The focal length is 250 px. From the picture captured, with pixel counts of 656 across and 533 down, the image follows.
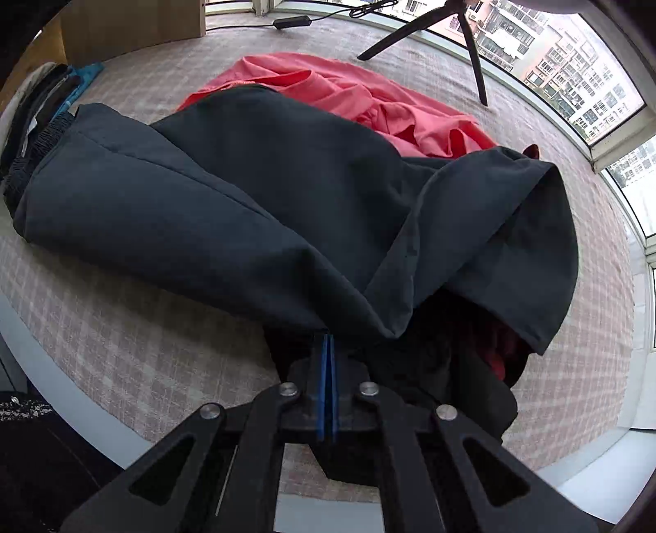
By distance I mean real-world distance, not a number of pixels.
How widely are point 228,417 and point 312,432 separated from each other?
2.6 cm

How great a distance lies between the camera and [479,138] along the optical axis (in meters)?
0.203

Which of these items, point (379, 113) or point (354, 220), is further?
point (379, 113)

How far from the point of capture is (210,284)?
10.4 cm

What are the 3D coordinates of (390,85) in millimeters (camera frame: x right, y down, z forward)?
(67, -206, 216)

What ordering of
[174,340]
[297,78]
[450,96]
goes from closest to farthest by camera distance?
1. [174,340]
2. [297,78]
3. [450,96]

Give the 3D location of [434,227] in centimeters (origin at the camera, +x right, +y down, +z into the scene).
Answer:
(5.5, -2.4, 12.3)

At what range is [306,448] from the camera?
149mm

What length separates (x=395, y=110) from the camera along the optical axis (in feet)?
0.624

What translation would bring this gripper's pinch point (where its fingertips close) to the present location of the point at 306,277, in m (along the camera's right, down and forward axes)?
(-0.011, -0.035, -0.023)

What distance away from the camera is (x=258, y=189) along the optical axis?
0.445ft

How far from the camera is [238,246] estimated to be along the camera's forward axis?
103mm

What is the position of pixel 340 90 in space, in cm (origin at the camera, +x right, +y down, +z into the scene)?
(0.9, -15.9, 17.9)

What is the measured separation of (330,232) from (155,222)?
9.0 centimetres

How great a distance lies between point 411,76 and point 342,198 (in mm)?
267

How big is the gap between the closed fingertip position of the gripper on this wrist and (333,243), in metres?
0.052

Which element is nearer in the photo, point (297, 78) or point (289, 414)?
point (289, 414)

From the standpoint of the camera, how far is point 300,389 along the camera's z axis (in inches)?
3.02

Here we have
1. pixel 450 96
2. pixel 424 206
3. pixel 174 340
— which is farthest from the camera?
pixel 450 96

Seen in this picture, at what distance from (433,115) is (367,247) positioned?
0.581ft

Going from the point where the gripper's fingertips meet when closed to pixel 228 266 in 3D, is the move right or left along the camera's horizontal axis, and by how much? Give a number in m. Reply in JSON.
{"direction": "left", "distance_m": 0.044}

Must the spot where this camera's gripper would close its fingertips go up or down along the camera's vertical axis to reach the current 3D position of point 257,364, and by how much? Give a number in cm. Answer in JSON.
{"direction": "down", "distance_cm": 2.5}

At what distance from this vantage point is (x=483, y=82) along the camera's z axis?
24.4 centimetres

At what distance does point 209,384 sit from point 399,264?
14.6cm

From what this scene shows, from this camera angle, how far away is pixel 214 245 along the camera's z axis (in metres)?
0.101

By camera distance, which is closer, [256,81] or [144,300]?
[144,300]

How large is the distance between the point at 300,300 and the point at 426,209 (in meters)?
0.080
